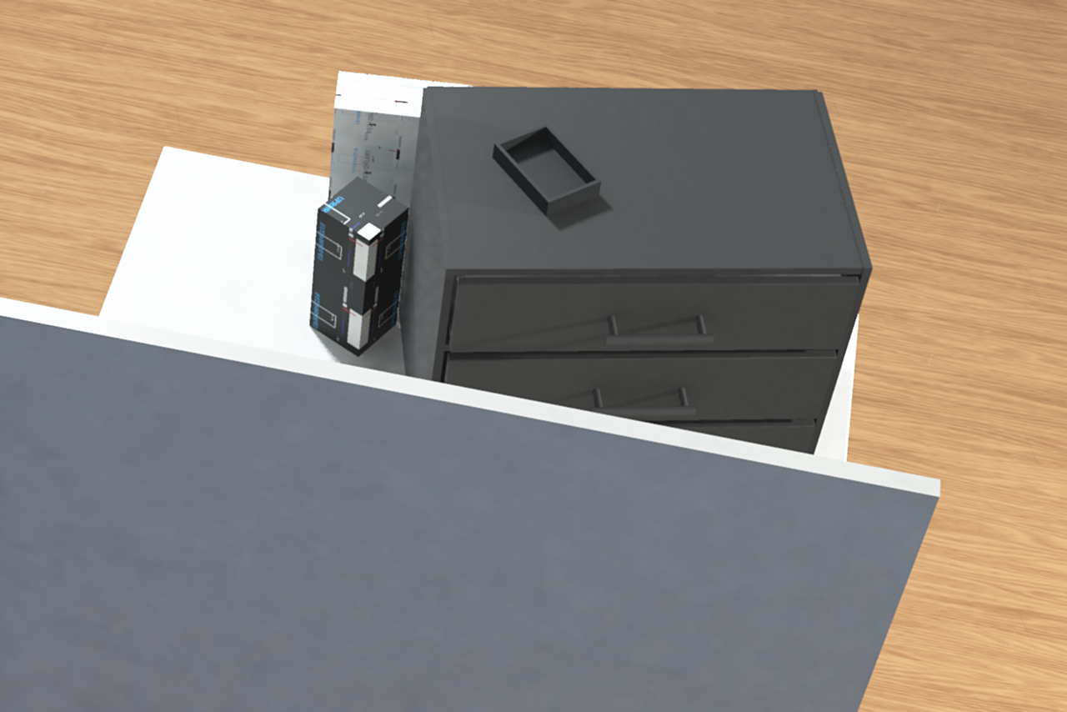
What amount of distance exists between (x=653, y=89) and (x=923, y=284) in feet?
5.054

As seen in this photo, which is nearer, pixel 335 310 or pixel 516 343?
pixel 516 343

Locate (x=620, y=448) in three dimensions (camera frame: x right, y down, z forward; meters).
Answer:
(0.077, 0.082, 2.159)

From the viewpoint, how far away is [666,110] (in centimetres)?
264.0

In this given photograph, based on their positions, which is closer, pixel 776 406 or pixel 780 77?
pixel 776 406

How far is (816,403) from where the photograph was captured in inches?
104.26

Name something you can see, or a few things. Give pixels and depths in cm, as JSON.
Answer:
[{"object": "box", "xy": [358, 265], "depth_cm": 271.5}]

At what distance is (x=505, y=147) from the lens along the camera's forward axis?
255.3cm

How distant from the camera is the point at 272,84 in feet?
13.926

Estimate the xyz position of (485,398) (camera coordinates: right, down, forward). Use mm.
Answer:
(-43, 38, 2157)

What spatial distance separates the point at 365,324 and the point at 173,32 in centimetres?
167.4

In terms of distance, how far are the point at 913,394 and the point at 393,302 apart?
4.459 feet

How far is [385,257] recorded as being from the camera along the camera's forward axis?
8.970 feet

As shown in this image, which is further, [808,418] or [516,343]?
[808,418]

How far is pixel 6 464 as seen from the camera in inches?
90.99

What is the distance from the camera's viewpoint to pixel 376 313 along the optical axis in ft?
9.170

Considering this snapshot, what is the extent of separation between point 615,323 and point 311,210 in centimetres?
60.7

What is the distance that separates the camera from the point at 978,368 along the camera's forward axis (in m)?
3.983
